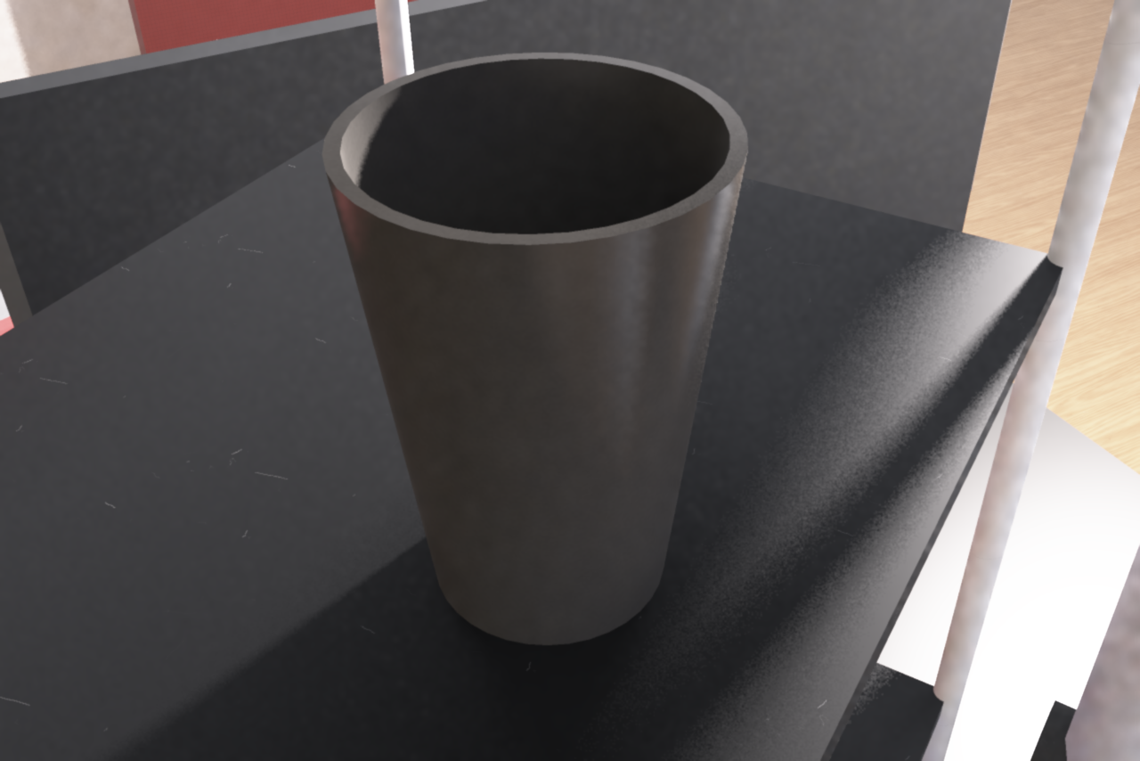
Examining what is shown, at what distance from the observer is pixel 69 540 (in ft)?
0.904

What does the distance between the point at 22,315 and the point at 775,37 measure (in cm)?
51.3

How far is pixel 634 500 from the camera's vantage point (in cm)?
22.7

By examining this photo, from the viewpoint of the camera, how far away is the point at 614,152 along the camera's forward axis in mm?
240

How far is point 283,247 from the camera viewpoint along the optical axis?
37.7cm

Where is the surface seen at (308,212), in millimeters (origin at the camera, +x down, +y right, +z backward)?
(-55, -85, -394)

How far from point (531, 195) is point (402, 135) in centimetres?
3.2

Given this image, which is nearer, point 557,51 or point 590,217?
point 590,217

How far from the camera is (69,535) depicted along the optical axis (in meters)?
0.277

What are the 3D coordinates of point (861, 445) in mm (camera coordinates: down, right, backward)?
(16, 72, -298)

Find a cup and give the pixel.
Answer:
[544,327]

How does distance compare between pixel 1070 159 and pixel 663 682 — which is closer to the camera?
pixel 663 682

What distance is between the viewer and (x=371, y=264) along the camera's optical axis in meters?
0.196

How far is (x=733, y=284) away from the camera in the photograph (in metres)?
0.356

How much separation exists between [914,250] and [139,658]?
24.8cm

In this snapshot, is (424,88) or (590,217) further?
(590,217)

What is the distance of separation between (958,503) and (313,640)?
719mm

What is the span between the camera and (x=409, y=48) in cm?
45.5
